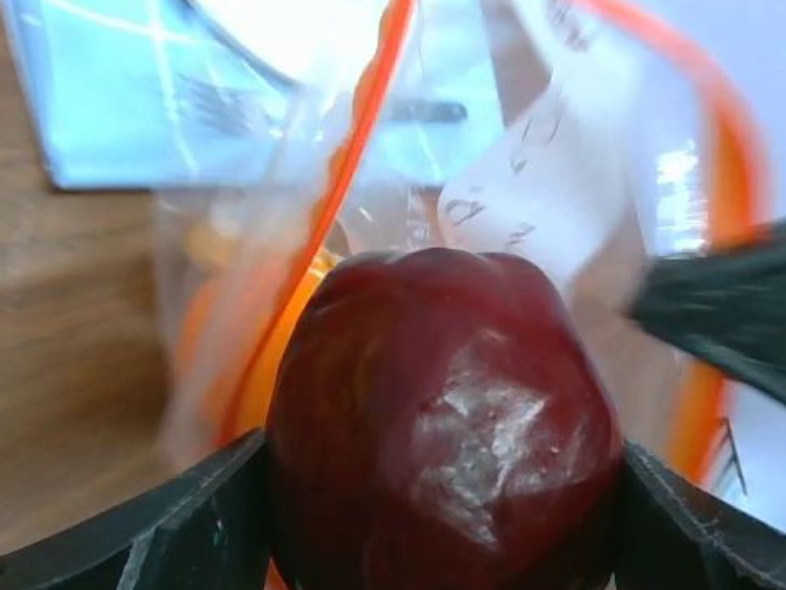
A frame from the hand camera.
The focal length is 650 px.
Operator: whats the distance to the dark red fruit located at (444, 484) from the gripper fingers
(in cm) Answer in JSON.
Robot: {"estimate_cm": 4.3}
